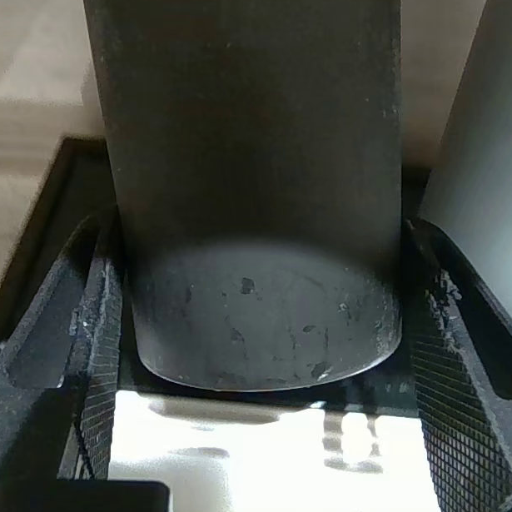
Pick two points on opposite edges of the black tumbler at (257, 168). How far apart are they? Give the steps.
Actual span ~ 6.3 cm
Edge pixels: (113, 170), (400, 168)
Span in pixels = sqrt((400 - 113)**2 + (170 - 168)**2) = 287 px
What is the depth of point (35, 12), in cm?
19.4
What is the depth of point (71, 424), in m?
0.09
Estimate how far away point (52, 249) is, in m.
0.18
